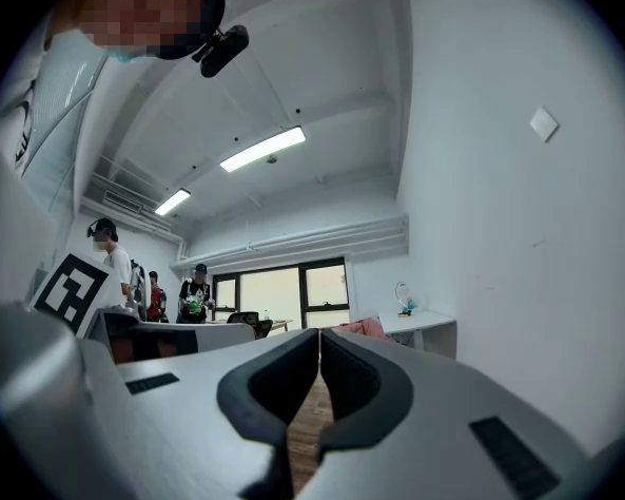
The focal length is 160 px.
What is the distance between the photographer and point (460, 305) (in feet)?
2.85

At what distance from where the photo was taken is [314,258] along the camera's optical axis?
9.279ft

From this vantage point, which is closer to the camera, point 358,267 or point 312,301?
point 358,267

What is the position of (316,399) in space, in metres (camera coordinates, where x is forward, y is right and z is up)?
(1.263, 0.019, -1.517)

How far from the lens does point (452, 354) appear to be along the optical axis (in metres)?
0.92

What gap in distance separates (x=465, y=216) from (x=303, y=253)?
243.2 cm

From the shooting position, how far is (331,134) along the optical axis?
79.65 inches

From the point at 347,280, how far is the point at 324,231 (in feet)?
2.80

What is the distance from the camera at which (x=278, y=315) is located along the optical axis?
2.98 meters

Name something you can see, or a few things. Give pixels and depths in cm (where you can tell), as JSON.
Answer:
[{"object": "windows", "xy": [278, 297]}, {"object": "chair", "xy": [362, 327], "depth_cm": 122.9}]

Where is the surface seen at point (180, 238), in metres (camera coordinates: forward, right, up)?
(3.591, -3.496, 0.297)

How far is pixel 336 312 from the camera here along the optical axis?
8.586 feet

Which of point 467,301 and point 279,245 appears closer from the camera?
point 467,301

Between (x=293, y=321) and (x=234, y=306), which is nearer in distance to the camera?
(x=293, y=321)

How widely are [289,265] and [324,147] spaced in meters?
2.22

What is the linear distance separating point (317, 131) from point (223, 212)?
296.6 centimetres

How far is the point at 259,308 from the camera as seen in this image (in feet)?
10.42

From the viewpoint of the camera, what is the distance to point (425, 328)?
0.99m
